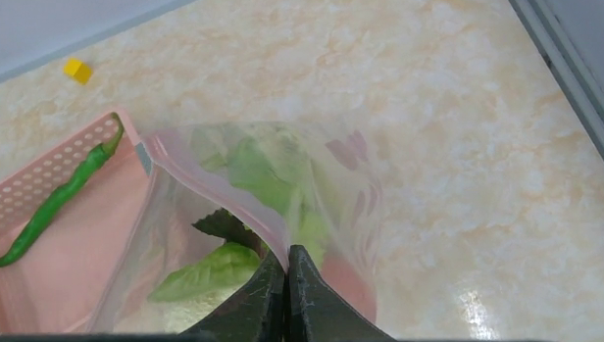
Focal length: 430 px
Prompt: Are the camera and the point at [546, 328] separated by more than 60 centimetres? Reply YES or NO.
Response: NO

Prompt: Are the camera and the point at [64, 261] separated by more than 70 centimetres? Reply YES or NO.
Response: NO

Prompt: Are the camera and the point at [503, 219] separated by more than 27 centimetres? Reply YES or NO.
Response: YES

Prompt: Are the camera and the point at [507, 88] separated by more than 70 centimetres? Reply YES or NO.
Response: NO

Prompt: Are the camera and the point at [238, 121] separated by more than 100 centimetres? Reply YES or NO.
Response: NO

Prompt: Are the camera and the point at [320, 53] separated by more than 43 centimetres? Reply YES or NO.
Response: YES

